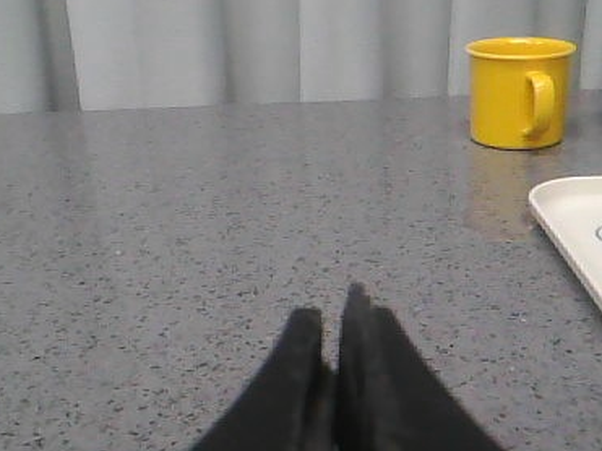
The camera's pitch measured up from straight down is 68 deg.
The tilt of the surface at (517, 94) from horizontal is 84 deg.
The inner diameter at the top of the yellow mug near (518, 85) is 3 inches.
